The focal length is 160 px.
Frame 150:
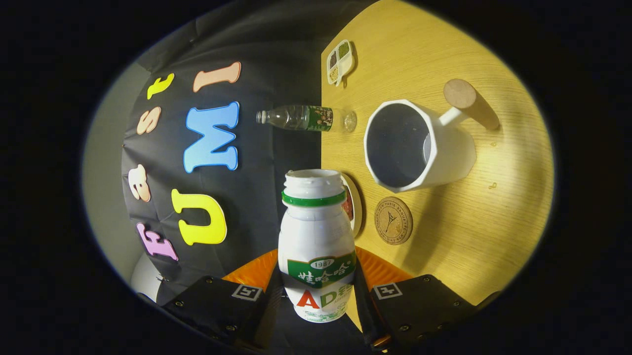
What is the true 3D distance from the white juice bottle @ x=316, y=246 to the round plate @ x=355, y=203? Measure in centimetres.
25.3 centimeters
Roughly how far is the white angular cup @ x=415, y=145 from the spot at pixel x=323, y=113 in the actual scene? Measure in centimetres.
22.4 centimeters
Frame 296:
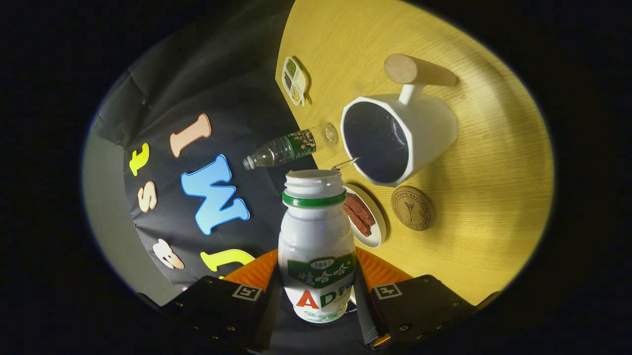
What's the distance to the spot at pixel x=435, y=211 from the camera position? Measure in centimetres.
20.0 centimeters
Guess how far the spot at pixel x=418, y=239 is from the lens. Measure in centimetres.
26.3 centimeters
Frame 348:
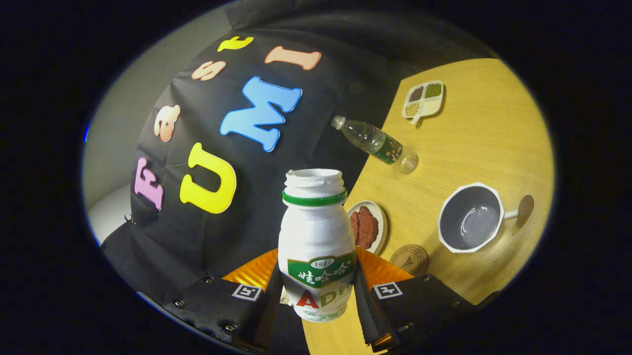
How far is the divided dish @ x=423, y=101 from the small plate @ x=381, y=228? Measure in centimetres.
44.3 centimeters
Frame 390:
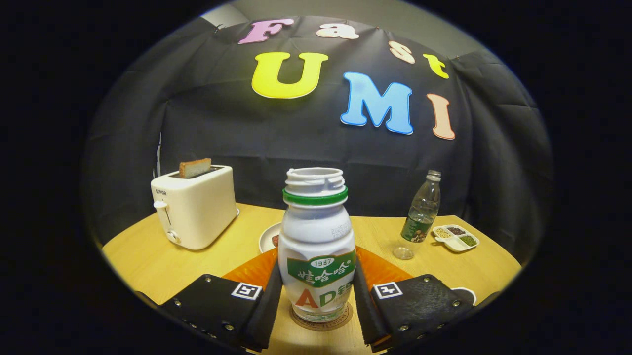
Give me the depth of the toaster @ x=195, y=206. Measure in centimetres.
23.2 centimeters
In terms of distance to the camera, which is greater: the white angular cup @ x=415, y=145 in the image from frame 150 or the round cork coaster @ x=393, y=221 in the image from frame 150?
The round cork coaster
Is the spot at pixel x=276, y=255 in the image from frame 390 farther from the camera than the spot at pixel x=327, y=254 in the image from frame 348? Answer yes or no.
Yes
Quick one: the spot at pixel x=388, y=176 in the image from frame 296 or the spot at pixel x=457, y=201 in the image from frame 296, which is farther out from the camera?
The spot at pixel x=457, y=201 in the image from frame 296
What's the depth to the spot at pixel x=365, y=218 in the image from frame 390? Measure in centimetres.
52.0 centimeters
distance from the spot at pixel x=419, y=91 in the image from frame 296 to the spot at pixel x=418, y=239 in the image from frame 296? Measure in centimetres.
30.2 centimeters
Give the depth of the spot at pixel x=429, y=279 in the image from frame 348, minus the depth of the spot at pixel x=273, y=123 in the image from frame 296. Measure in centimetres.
-63.0 centimeters
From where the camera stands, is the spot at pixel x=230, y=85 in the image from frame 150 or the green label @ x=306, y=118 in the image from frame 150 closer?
The green label @ x=306, y=118 in the image from frame 150
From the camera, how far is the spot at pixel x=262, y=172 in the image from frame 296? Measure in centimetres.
67.0 centimeters
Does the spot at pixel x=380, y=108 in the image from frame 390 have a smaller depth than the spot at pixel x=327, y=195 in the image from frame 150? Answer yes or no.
No
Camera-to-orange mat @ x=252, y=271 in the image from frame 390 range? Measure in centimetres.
9.1 centimeters
